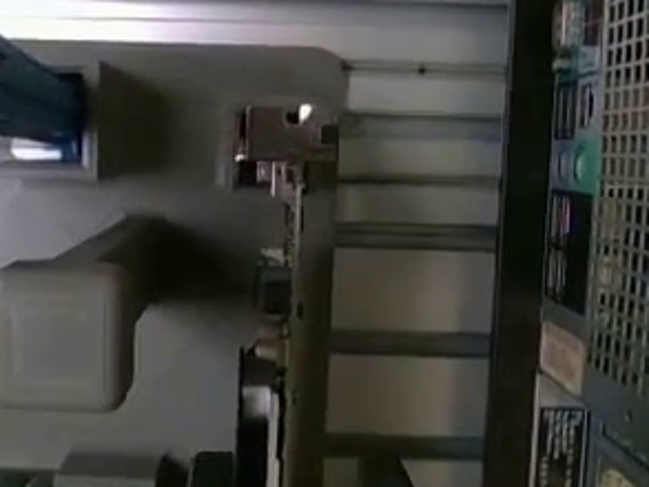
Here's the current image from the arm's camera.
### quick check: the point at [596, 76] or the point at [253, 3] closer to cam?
point at [596, 76]

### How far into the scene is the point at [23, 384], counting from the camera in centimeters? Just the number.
17

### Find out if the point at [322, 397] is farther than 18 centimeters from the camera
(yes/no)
Yes.

